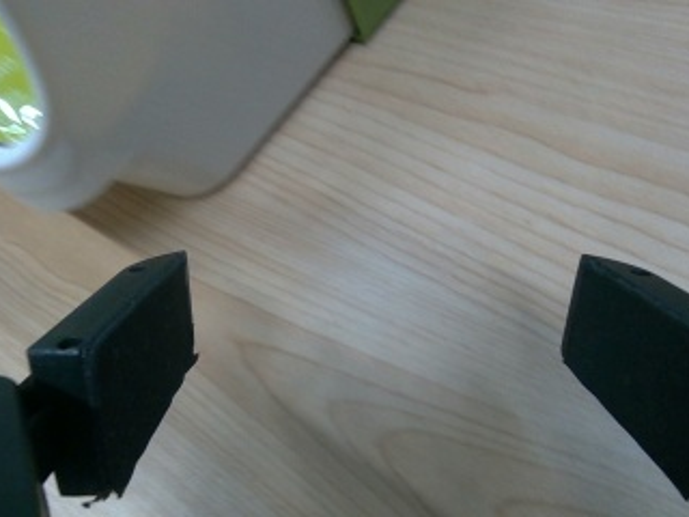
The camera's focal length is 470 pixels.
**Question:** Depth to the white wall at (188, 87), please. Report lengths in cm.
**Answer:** 12.9

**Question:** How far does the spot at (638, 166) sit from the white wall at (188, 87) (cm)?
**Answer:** 14.3

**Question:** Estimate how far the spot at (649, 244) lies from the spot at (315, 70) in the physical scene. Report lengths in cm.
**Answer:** 13.0

